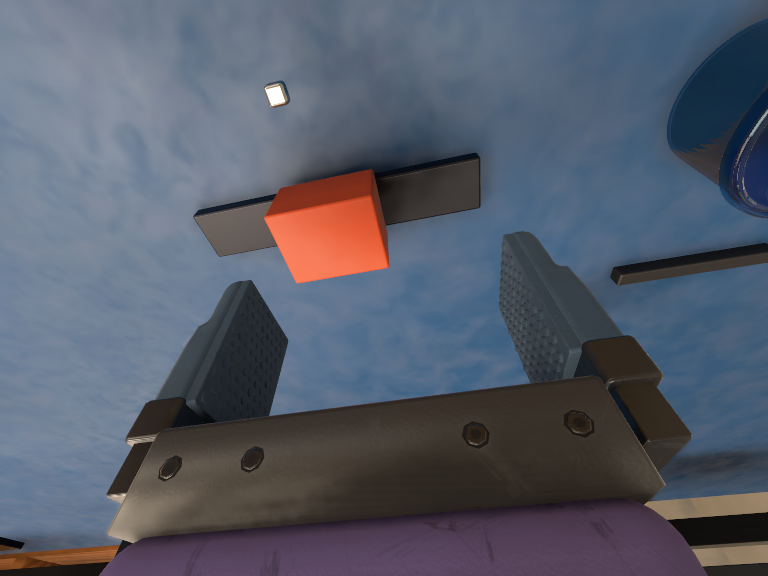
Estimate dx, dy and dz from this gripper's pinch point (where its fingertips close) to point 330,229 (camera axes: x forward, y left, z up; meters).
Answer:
(0.074, 0.033, 0.040)

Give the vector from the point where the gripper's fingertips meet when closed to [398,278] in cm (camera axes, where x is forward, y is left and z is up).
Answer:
(17.5, -1.5, 1.2)

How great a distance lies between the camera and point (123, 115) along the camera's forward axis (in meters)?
0.211

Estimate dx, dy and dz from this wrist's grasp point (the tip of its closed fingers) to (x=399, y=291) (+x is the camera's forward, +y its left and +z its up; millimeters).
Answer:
(186, -16, -1)

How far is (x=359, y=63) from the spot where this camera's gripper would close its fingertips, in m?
0.154

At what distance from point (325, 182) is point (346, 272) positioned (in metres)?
0.064

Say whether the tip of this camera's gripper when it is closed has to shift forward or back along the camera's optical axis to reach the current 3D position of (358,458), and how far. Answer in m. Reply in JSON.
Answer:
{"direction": "back", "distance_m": 0.072}

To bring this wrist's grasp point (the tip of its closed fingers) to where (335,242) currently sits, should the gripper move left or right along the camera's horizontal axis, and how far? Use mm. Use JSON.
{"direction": "left", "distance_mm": 31}

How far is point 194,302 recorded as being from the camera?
1.054 feet

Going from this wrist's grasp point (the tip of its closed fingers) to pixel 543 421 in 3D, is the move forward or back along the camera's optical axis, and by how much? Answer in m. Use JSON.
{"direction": "back", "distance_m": 0.074}

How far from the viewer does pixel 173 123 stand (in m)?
0.215

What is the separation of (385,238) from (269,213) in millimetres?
80

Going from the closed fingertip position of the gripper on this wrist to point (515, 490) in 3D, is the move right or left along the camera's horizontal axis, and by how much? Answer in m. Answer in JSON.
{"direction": "right", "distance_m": 0.022}

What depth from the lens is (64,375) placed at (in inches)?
15.60

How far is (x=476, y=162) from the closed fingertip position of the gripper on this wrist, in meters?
0.145

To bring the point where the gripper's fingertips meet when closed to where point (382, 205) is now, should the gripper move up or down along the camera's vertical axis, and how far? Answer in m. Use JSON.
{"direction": "up", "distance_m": 0.065}

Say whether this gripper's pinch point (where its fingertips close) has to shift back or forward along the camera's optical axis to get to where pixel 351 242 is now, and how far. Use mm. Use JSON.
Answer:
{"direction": "forward", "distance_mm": 81}

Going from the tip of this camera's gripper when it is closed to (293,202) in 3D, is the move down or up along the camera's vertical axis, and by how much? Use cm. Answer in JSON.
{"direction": "up", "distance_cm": 5.8}

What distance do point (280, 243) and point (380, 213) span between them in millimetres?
71

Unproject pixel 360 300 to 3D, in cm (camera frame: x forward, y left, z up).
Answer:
(32.4, 2.4, -1.3)
